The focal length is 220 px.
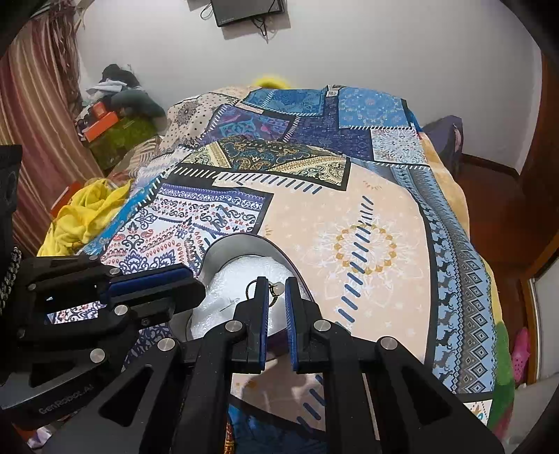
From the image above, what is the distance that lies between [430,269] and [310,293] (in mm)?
102

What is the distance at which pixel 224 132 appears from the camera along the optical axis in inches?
18.52

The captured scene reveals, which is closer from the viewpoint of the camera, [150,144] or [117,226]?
[117,226]

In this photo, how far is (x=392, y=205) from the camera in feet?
0.660

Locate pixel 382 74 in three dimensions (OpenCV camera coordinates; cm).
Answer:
(63.1, -90.3, 87.7)

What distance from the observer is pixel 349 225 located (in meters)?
0.191

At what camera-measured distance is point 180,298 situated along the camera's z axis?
10.4cm

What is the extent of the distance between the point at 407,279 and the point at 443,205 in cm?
19.5

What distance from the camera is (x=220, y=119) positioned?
0.493 metres

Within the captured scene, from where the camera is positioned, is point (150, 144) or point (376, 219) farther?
point (150, 144)

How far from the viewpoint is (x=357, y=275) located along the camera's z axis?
15.5cm

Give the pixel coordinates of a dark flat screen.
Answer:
[250, 10]

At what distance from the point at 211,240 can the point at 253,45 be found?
1320mm

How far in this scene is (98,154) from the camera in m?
1.234

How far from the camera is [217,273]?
6.56 inches

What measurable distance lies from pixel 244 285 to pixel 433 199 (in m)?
0.299

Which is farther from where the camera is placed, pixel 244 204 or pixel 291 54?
pixel 291 54

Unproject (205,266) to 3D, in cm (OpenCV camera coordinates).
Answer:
(-5.3, 2.7, 16.2)
